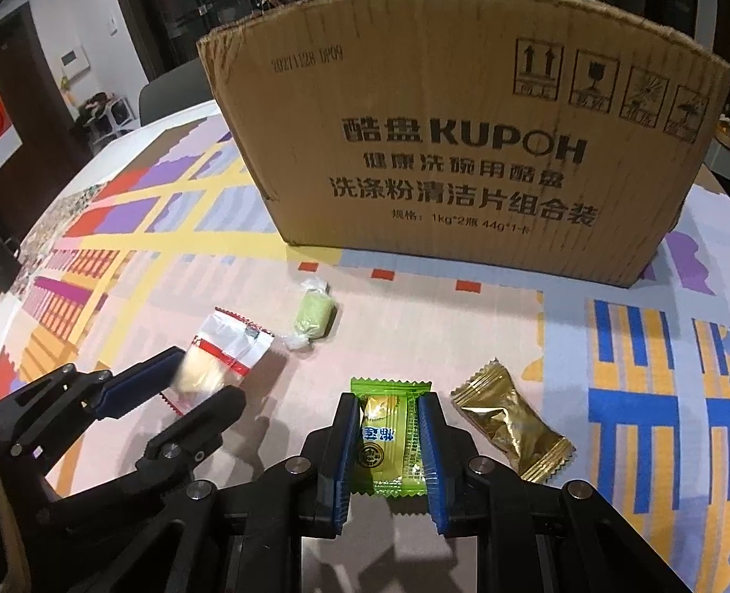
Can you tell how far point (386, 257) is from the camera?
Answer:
202 mm
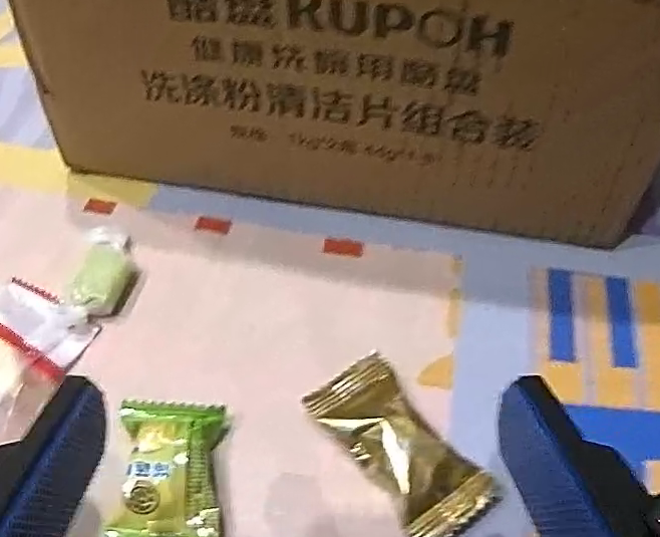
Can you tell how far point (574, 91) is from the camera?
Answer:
169 mm
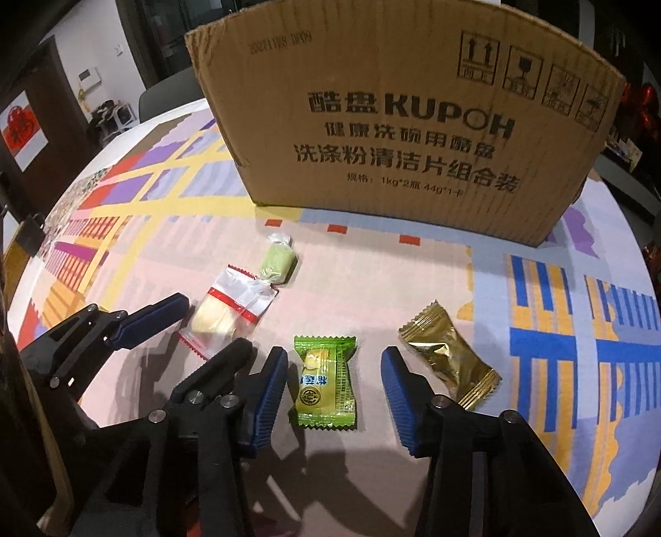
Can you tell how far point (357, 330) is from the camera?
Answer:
137 mm
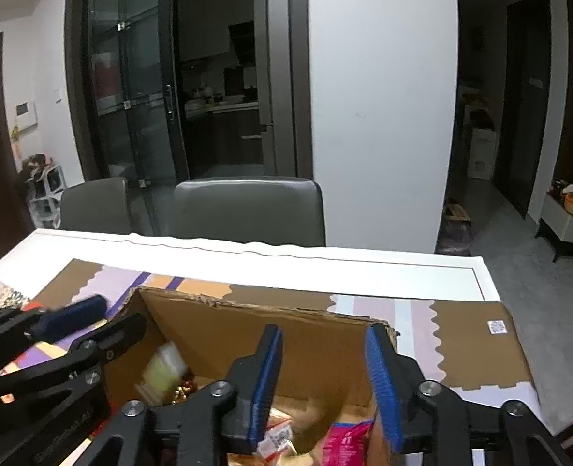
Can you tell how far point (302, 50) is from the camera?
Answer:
1044 mm
